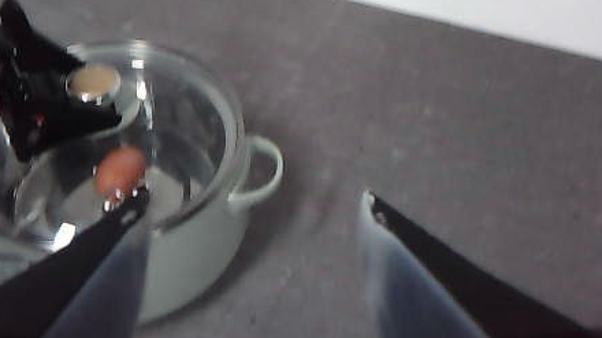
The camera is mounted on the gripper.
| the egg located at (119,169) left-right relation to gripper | left |
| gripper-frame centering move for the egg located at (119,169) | 12.1 cm to the left and 19.4 cm down |
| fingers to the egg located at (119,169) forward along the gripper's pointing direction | 37.4 cm |
